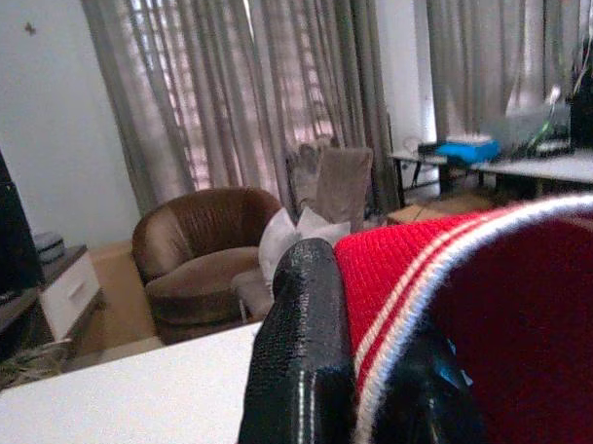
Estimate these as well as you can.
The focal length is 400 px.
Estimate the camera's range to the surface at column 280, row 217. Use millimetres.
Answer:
Looks like 1384 millimetres.
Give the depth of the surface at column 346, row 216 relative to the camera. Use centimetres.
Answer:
133.7 centimetres, roughly.
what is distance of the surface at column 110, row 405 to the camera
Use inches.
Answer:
That's 19.9 inches.
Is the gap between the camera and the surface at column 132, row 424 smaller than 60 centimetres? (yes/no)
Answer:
yes
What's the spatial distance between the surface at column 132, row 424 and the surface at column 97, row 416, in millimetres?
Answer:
Best guess: 57 millimetres.
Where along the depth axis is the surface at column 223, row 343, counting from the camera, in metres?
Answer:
Maybe 0.608 metres.
